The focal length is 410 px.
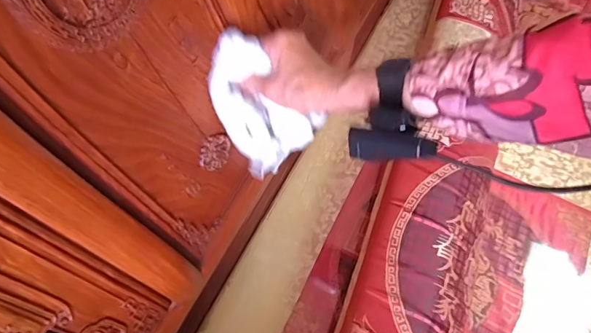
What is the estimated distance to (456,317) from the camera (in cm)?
47.4

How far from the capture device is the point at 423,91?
0.316 m

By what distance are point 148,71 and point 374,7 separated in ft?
1.837

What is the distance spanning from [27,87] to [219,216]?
260 millimetres

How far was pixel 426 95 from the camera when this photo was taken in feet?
1.034

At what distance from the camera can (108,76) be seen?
0.311 metres

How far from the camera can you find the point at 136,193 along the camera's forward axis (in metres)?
0.360

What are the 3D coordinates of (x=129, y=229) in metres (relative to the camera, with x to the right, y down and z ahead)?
(-0.143, 0.054, 0.352)

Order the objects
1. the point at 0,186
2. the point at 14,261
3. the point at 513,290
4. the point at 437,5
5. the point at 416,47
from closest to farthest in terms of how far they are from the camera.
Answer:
1. the point at 0,186
2. the point at 14,261
3. the point at 513,290
4. the point at 437,5
5. the point at 416,47

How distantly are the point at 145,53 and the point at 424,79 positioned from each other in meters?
0.225

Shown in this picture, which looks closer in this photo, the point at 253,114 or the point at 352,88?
the point at 352,88

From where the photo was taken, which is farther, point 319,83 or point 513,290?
point 513,290

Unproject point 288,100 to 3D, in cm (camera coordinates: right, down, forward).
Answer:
(-0.6, -6.2, 38.5)

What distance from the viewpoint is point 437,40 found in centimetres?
65.4

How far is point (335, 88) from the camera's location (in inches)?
14.27

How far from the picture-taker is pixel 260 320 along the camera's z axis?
1.838ft

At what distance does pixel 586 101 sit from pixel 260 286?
452 mm

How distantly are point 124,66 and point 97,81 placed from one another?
0.083 feet

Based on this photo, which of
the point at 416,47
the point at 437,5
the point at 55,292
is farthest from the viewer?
the point at 416,47

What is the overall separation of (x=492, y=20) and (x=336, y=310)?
530 mm

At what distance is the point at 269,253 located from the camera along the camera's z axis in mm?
601

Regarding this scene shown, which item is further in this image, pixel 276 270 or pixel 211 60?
pixel 276 270

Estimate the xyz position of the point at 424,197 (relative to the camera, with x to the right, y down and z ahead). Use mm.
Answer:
(163, 38, 513)
